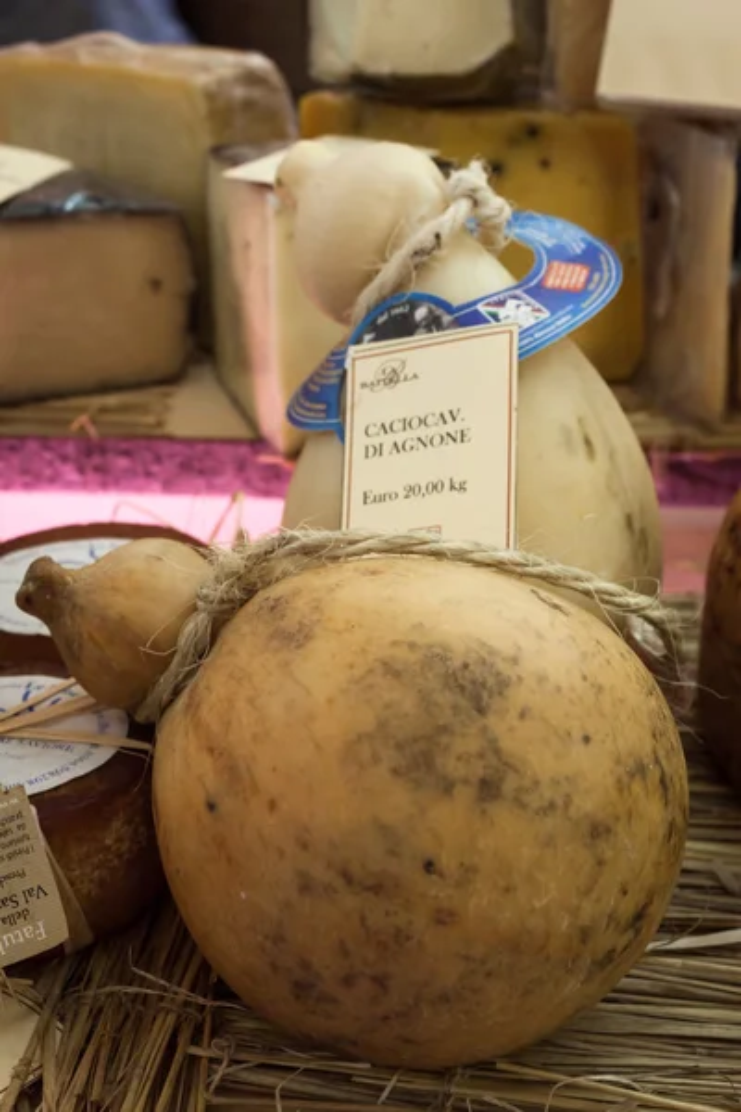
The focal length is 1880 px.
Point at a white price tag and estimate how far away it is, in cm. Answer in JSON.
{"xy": [434, 436], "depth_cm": 66.3}
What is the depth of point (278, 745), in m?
0.55
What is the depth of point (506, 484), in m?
0.65
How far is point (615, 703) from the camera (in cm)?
56.7
